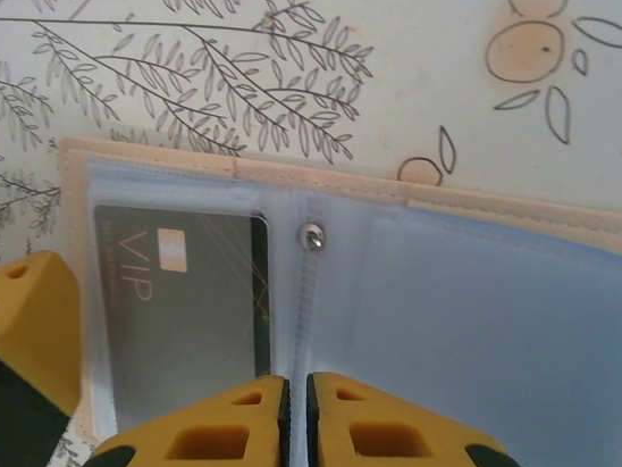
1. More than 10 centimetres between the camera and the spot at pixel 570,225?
no
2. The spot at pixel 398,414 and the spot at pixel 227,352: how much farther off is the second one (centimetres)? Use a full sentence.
Along the optical axis, the spot at pixel 227,352 lies beyond the spot at pixel 398,414 by 4.9 centimetres.
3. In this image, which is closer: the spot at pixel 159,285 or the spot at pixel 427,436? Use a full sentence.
Depth-wise, of the spot at pixel 159,285 and the spot at pixel 427,436, the nearer is the spot at pixel 427,436.
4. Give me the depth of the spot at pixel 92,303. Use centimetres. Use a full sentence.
From where the picture was taken, the spot at pixel 92,303 is about 14.1 centimetres away.
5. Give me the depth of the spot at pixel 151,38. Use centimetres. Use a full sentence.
The distance between the lens and the spot at pixel 151,38 is 11.7 centimetres.
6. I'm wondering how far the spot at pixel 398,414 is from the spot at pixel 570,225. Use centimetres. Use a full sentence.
A string stretched from the spot at pixel 570,225 to the spot at pixel 398,414 would measure 4.8 centimetres.
